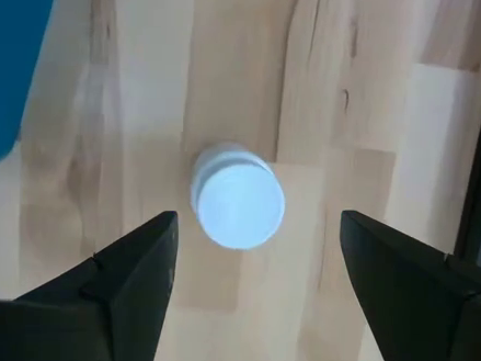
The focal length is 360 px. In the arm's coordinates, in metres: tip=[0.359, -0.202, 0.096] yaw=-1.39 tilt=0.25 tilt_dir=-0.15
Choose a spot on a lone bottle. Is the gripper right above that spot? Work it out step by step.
Lone bottle: at (236, 196)
Spot straight below the gripper: (251, 206)
Error right in the image ≈ -0.006 m
Error up in the image ≈ 0.004 m
Image right, in the arm's axes = (cos(yaw), sin(yaw)) = (cos(-1.39), sin(-1.39)) = (0.180, -0.984)
Image up, in the arm's axes = (-sin(yaw), cos(yaw)) = (0.984, 0.180)
Move = error right * image right + error up * image up = -0.006 * (0.180, -0.984) + 0.004 * (0.984, 0.180) = (0.003, 0.007) m
Target = tip + move = (0.359, -0.202) + (0.003, 0.007) = (0.362, -0.195) m
Distance to move = sqrt(0.003^2 + 0.007^2) = 0.008 m
Lined up (within 0.02 m)? 0.008 < 0.02, so yes
